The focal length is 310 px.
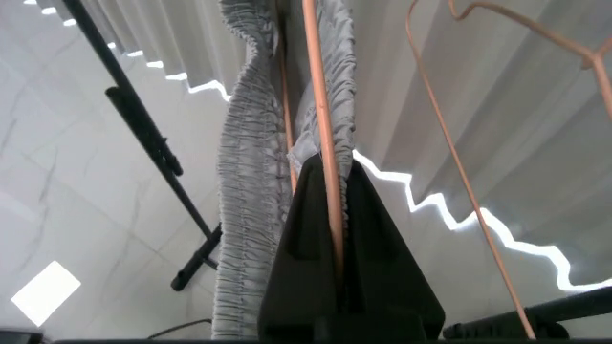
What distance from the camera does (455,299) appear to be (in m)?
1.061

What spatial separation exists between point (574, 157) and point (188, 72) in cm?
151.6

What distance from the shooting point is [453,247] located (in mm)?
1152

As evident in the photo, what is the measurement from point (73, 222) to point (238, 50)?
93.3 cm

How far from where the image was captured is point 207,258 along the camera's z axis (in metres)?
1.118

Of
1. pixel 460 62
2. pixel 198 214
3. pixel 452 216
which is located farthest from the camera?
pixel 452 216

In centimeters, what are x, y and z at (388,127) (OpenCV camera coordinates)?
(30.7, -16.0, 111.0)

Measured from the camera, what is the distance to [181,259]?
112.1 cm

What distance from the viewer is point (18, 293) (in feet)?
3.376

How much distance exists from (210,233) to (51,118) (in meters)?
1.059

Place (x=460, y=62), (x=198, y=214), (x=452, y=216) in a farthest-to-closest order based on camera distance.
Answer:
1. (x=452, y=216)
2. (x=198, y=214)
3. (x=460, y=62)

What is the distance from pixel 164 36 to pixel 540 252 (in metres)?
1.799

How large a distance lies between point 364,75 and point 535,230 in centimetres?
80.3

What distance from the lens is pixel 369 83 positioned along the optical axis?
1027mm

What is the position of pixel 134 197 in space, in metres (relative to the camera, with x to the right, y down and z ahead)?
(-0.687, 0.103, 1.254)

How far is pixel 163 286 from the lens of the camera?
1070mm

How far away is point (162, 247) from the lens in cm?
114.3

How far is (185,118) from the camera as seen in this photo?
147.9cm

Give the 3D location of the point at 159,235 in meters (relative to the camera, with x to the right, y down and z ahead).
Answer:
(-0.545, 0.241, 1.168)

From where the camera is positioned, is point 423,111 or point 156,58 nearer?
point 423,111

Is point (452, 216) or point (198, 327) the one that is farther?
point (452, 216)

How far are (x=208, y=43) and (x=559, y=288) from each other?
1.657 m

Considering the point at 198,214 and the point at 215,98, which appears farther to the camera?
the point at 215,98
